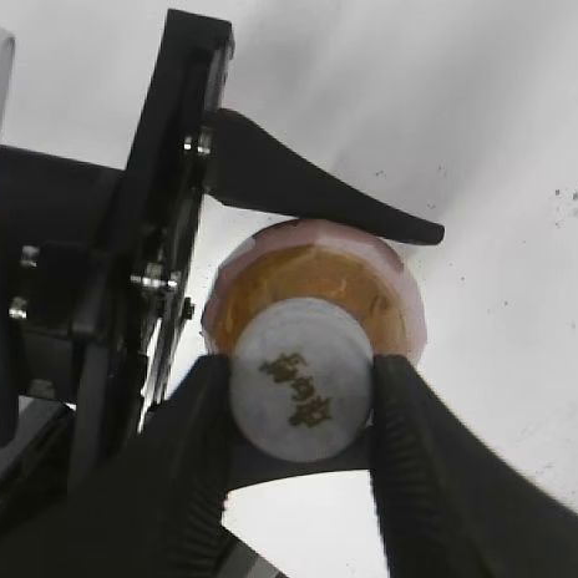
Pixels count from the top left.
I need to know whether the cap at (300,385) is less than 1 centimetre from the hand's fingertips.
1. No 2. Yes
1.
